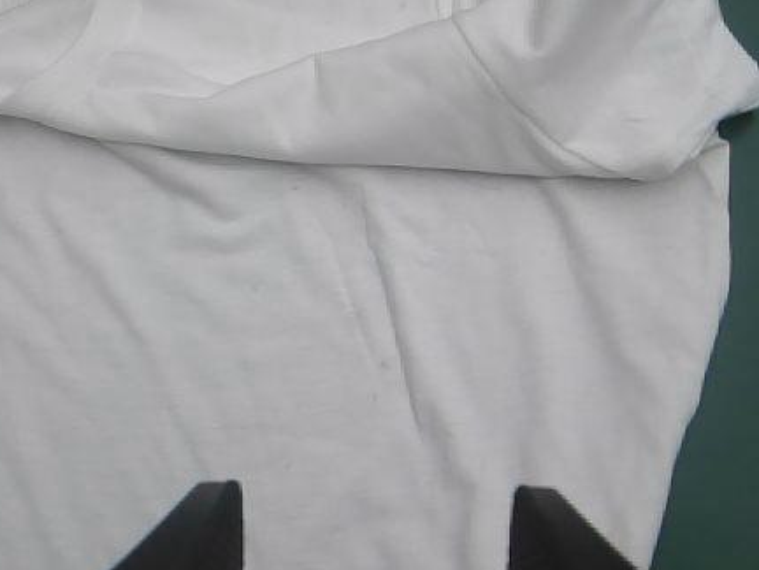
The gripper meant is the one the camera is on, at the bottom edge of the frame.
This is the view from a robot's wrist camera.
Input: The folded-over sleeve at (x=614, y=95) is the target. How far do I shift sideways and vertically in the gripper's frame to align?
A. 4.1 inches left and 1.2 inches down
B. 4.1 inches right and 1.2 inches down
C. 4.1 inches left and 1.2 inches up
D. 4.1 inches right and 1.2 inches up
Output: D
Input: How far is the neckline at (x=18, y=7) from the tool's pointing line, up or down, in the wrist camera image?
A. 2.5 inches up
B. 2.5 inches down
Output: A
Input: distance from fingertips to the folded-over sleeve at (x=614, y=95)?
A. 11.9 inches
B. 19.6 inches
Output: A
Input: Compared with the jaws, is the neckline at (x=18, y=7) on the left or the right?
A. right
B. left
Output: B
